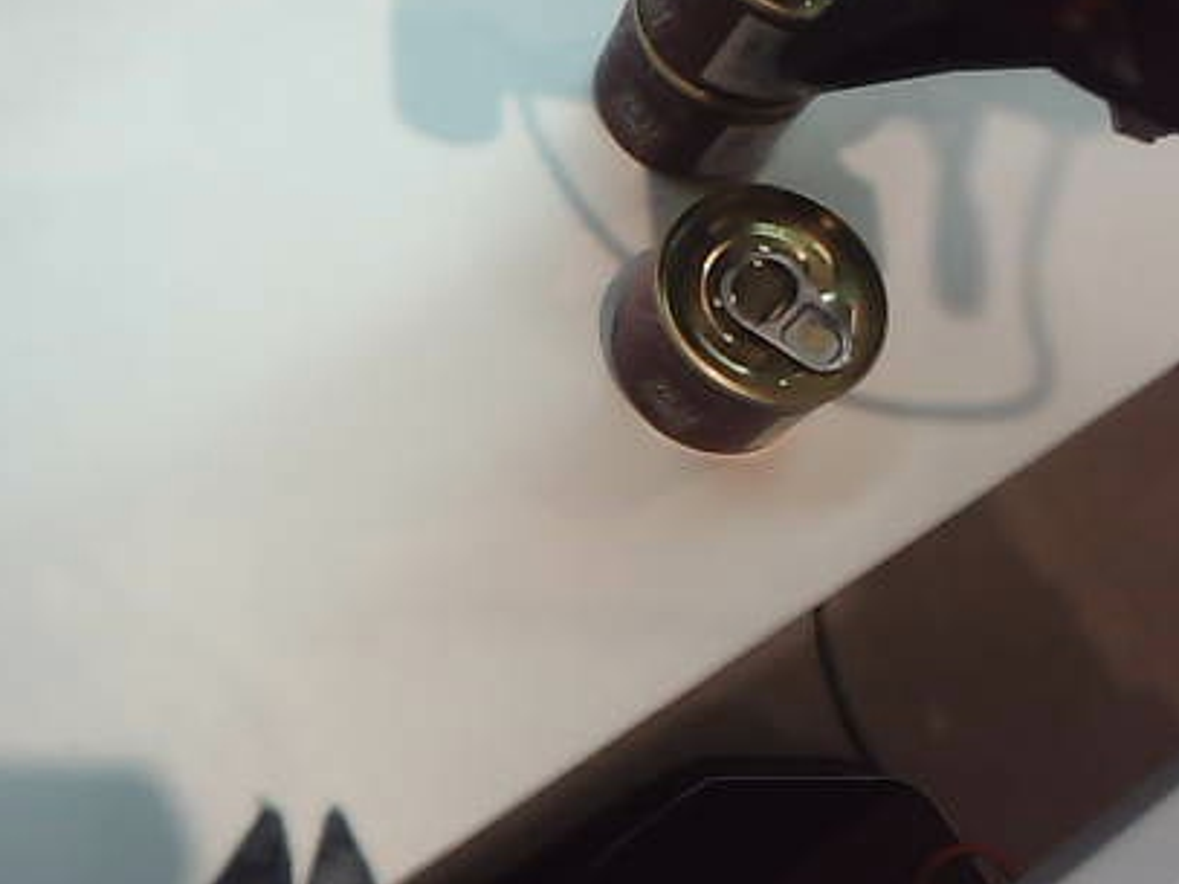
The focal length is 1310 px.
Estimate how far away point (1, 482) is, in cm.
28.4
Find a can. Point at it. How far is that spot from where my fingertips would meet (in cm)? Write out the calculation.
Where the fingertips would meet: at (298, 864), depth ≈ 9.5 cm
Can: at (745, 320), depth ≈ 28.8 cm
Ahead = object depth − fingertip depth = 28.8 − 9.5 = 19.3 cm
Right of the fingertips ≈ 7.9 cm
Down from the fingertips ≈ -4.2 cm
Straight-line distance = √(ahead² + right² + down²) = √(19.3² + 7.9² + (-4.2)²) = 21.3 cm
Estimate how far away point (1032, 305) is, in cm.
34.7
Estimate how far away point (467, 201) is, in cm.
33.0
